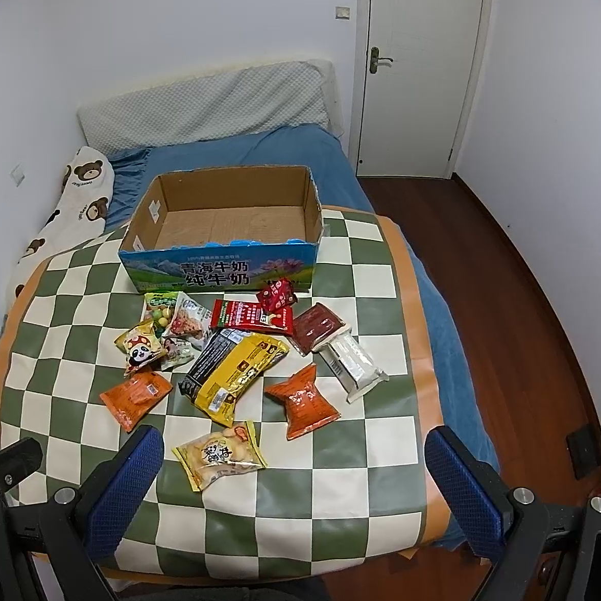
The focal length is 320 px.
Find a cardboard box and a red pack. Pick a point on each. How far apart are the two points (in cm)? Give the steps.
Cardboard box: at (212, 229), depth ≈ 63.8 cm
Red pack: at (246, 316), depth ≈ 52.1 cm
Difference across the image ≈ 21.9 cm
Depth difference = 63.8 − 52.1 = 11.7 cm
Total distance = √(difference across the image² + depth difference²) = √(21.9² + 11.7²) = 24.8 cm
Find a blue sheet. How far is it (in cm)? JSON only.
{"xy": [309, 145], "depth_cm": 145.6}
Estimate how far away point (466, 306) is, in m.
1.458
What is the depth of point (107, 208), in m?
1.264
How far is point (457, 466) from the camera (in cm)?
10.5
